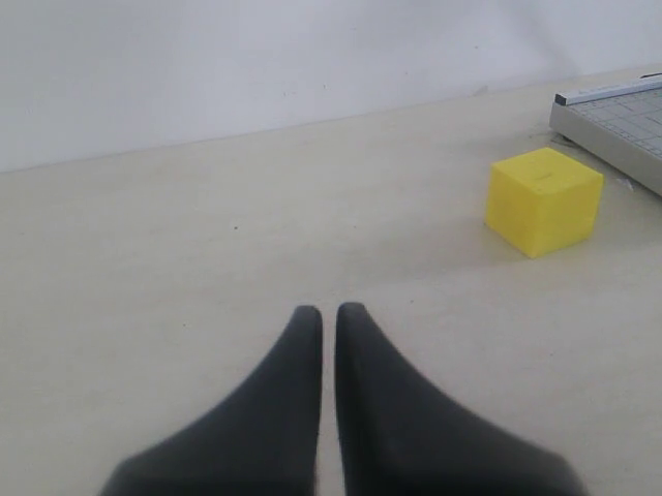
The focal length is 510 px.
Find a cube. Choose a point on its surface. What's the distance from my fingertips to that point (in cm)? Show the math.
Where the fingertips would meet: pixel (335, 361), depth ≈ 12.0 cm
Cube: pixel (545, 199), depth ≈ 37.6 cm
Ahead = object depth − fingertip depth = 37.6 − 12.0 = 25.6 cm
Right of the fingertips ≈ 15.8 cm
Down from the fingertips ≈ -5.1 cm
Straight-line distance = √(ahead² + right² + down²) = √(25.6² + 15.8² + (-5.1)²) = 30.5 cm
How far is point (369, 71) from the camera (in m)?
0.654
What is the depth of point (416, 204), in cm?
48.3
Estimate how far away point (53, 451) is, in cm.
29.6
